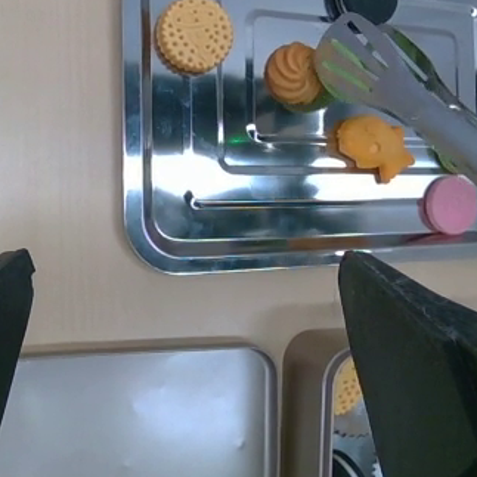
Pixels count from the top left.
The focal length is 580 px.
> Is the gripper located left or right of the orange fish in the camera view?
Left.
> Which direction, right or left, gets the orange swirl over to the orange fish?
Right.
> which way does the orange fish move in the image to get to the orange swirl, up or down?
Up.
